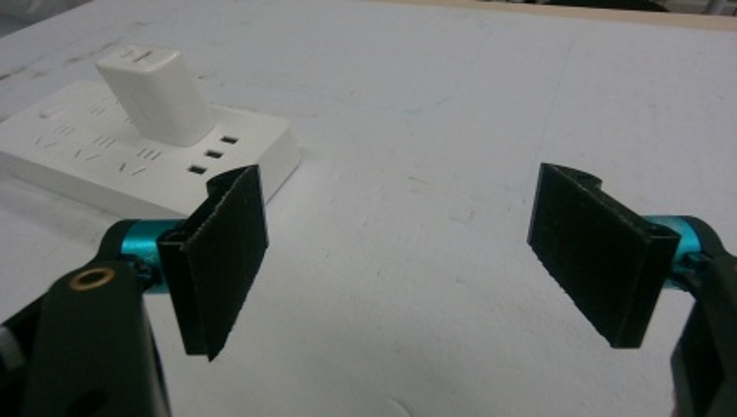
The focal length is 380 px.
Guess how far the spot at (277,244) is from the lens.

I'd estimate 20.5 cm.

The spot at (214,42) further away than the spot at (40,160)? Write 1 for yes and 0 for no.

1

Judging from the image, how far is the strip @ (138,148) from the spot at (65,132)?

~6.8 cm

